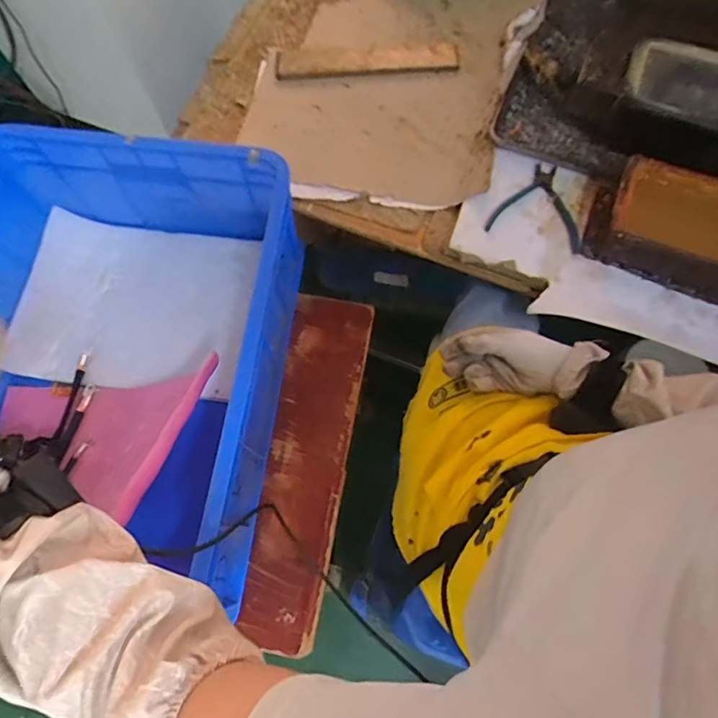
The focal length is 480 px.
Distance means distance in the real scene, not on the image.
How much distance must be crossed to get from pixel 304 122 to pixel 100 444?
59.1 cm

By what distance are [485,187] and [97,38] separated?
3.954 feet

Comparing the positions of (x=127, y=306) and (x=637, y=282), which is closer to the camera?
(x=637, y=282)

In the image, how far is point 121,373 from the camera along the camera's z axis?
2.395 ft

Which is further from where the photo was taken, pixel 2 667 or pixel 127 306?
pixel 127 306

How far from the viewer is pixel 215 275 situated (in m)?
0.77

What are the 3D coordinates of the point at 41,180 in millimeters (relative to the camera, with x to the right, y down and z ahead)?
(-479, -269, 724)

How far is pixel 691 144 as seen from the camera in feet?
2.25

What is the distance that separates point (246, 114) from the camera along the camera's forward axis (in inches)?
31.52

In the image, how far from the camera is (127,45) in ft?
4.20

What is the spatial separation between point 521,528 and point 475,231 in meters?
0.49

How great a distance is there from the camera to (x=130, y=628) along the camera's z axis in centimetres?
29.0

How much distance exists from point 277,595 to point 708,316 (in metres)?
0.69

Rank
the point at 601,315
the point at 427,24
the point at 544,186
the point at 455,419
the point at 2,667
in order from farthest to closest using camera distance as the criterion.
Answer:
1. the point at 427,24
2. the point at 544,186
3. the point at 601,315
4. the point at 455,419
5. the point at 2,667

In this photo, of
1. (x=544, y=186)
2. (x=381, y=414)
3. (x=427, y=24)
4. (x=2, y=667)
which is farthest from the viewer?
(x=381, y=414)

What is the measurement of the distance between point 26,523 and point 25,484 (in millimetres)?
61

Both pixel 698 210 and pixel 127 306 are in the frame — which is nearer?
pixel 698 210

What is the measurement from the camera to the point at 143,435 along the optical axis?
0.64 metres

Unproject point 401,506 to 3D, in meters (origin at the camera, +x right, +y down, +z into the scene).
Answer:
(0.051, 0.177, 0.575)

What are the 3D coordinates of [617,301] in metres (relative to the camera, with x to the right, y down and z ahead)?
(0.345, -0.077, 0.641)

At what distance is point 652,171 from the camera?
65.0 centimetres

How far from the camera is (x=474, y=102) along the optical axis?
0.79 meters

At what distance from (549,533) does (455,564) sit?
0.24 metres
